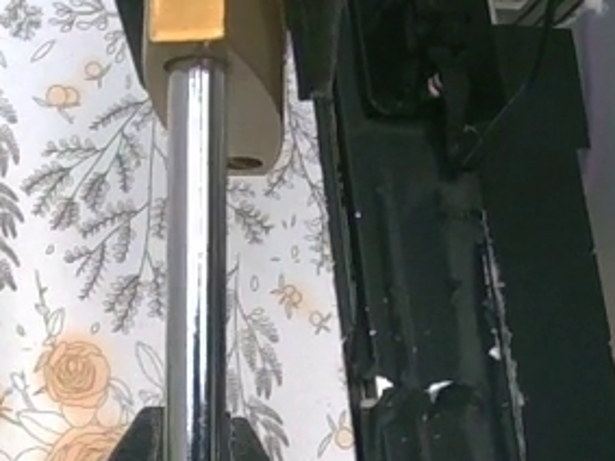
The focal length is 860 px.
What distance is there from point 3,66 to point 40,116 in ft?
0.089

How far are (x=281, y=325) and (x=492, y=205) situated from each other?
0.119 metres

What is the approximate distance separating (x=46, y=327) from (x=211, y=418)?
0.250 metres

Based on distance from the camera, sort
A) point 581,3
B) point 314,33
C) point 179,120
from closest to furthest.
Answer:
point 179,120 < point 314,33 < point 581,3

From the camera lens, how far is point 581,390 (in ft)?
1.301

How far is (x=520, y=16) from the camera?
451 mm

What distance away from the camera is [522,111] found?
43.4 centimetres

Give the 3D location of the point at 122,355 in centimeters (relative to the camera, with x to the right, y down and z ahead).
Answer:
(-7.5, 5.1, 33.8)

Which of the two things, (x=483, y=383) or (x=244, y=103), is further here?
(x=483, y=383)

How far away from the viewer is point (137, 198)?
1.184 ft

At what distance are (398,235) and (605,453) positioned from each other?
135 mm

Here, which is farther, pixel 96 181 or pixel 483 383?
pixel 483 383

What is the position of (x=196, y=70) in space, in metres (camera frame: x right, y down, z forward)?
(-0.013, -0.018, 0.098)

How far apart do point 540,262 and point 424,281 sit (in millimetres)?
58

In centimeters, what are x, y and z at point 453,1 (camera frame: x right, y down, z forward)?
(6.9, -10.9, 43.5)

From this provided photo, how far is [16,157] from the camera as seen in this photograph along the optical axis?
35.0 centimetres

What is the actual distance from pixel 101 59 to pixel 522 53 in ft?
0.677

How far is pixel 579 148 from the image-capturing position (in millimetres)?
439

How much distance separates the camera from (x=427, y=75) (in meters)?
0.419

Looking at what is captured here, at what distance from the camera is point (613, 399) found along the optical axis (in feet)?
1.316

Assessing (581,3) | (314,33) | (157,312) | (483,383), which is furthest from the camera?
(581,3)

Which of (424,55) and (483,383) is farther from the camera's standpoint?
(424,55)

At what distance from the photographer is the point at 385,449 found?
0.363m
